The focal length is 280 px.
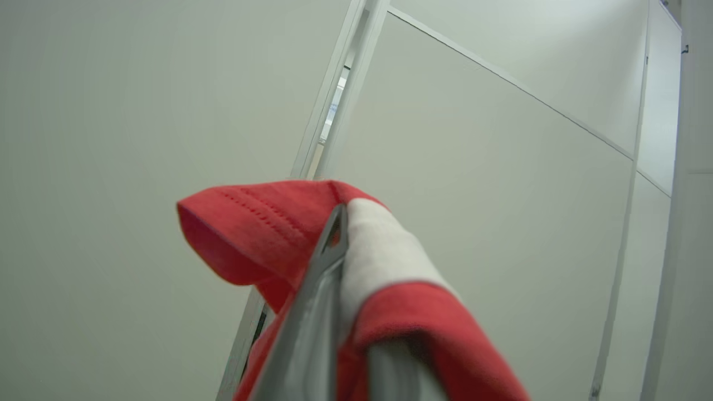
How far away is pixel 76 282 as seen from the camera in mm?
402

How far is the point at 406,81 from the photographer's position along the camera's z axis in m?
0.605

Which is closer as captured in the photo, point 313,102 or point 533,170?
point 313,102

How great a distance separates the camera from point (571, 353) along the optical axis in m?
0.821

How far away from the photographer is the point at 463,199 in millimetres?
660

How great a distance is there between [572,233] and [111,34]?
1.182m

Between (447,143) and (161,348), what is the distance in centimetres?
69.1

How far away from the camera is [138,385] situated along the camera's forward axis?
43.1cm

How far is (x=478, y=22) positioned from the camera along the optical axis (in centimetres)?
66.9

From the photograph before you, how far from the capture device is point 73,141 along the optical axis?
40.1 cm

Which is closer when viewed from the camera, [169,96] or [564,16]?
[169,96]

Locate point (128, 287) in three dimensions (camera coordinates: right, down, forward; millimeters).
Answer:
(-363, 142, 428)

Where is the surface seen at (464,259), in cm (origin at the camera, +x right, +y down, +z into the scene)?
(27.1, 14.9, 66.5)

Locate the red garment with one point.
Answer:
[250, 222]

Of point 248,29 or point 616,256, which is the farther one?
point 616,256

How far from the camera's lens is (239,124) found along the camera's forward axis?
0.491 m

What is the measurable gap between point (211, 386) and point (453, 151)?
68.6 centimetres

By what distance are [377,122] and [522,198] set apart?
459 mm
